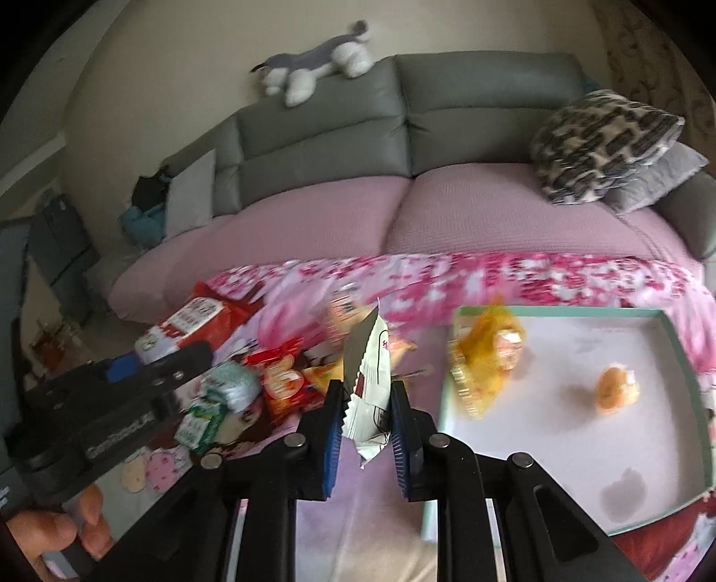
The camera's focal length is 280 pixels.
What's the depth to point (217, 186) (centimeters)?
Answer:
111.8 centimeters
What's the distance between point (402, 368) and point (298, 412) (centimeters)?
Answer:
11.7 centimeters
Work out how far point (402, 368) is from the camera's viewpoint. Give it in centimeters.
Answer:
28.4 centimeters
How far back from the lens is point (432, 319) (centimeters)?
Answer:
32.2 centimeters
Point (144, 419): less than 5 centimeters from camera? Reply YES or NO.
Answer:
NO
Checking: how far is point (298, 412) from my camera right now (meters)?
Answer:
0.263 meters
